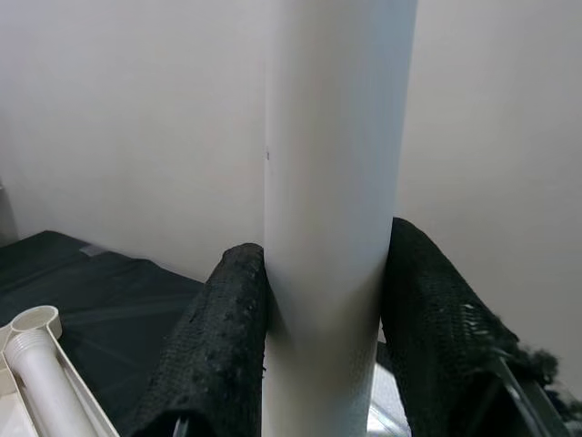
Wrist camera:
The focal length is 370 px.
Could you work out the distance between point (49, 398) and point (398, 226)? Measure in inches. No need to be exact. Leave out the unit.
16
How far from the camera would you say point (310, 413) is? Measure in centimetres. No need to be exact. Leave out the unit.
9
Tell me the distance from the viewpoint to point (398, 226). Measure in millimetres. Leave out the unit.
86
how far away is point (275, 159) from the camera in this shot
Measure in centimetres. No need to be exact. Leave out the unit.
7
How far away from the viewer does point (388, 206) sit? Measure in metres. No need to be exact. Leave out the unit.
0.08
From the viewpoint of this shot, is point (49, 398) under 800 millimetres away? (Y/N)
Y
